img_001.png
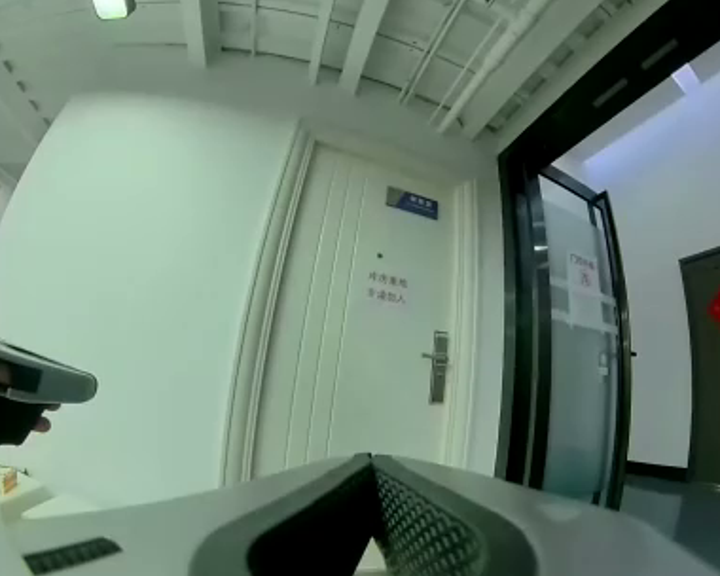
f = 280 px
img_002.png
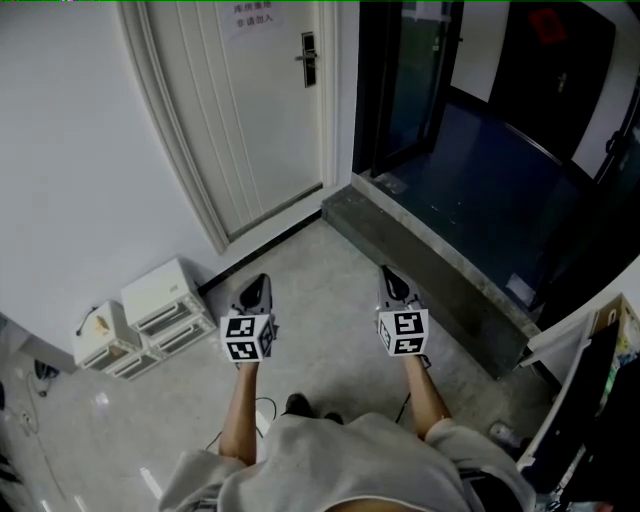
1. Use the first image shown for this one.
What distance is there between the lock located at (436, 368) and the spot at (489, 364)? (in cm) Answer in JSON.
{"answer_cm": 29}
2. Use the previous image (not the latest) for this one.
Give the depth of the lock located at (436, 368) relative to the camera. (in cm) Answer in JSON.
{"answer_cm": 124}
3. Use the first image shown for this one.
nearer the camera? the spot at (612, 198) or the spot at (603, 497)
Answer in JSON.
{"answer": "spot at (603, 497)"}
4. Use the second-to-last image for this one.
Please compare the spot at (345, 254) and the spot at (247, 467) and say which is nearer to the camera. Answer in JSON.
{"answer": "spot at (247, 467)"}
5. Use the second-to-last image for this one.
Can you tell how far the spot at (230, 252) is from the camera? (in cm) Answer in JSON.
{"answer_cm": 113}
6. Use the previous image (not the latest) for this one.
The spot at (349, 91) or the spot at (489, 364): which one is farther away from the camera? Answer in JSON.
{"answer": "spot at (349, 91)"}
